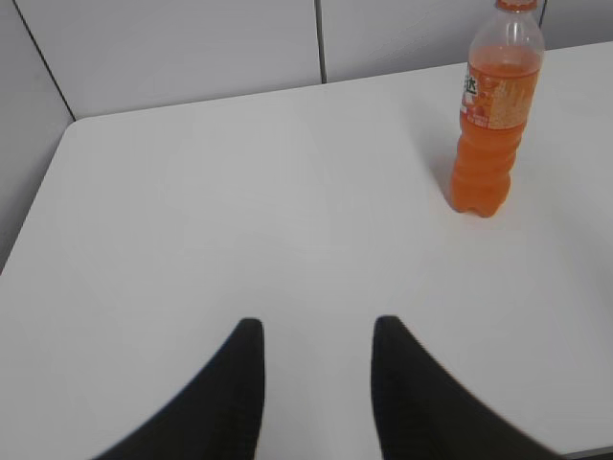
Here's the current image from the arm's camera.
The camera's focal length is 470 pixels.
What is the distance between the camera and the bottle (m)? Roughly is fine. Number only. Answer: 0.43
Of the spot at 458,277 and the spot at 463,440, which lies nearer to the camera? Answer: spot at 463,440
